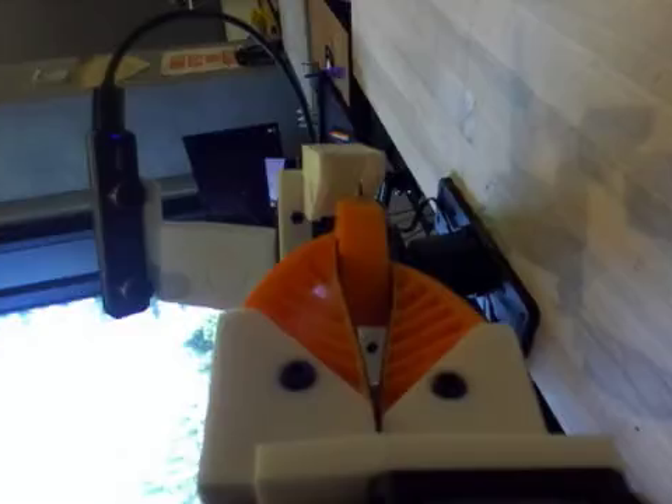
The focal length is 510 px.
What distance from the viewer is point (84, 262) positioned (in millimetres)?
3037

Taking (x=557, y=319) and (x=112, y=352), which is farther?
(x=112, y=352)

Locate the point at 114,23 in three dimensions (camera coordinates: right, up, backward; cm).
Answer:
(-132.3, 137.3, -313.2)

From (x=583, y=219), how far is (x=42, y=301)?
3.165 m

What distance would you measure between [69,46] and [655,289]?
3.441 m

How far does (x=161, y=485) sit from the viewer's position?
2395 millimetres

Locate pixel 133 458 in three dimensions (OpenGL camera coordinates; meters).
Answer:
(-0.938, -0.963, -2.462)

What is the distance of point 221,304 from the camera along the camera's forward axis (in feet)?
1.125

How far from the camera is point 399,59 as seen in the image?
630 millimetres

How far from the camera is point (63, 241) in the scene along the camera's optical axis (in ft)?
9.774

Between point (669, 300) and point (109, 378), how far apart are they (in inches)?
112.66

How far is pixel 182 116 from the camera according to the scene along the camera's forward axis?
9.347ft

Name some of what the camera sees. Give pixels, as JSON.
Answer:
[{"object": "holder", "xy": [340, 177]}]

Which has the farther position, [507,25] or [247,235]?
[507,25]

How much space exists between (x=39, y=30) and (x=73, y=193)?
38.97 inches

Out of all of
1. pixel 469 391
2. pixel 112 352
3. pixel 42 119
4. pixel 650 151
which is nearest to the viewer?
pixel 469 391

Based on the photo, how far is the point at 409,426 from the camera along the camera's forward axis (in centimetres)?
12.6

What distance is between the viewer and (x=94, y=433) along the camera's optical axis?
8.286 ft
